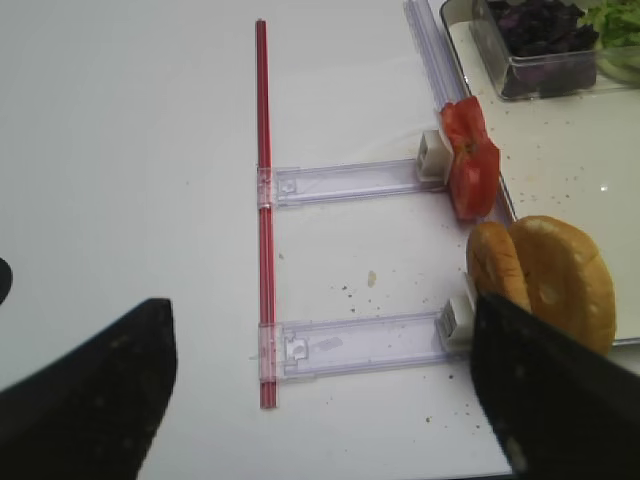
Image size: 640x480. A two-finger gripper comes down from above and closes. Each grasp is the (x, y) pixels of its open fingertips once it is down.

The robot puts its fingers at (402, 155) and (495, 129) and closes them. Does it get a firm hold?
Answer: Yes

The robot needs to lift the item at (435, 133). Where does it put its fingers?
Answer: [[417, 123], [509, 187]]

